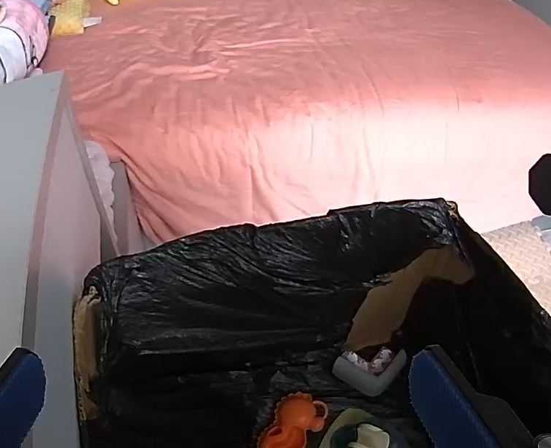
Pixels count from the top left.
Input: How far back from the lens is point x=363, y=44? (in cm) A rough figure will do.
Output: about 103 cm
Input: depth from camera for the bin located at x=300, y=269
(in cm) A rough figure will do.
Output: about 36 cm
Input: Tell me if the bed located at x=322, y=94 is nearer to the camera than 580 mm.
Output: no
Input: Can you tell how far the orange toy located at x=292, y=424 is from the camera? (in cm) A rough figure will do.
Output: about 41 cm
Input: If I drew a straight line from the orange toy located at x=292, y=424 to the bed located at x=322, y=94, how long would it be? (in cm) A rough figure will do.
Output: about 64 cm
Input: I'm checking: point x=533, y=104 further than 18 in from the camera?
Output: yes
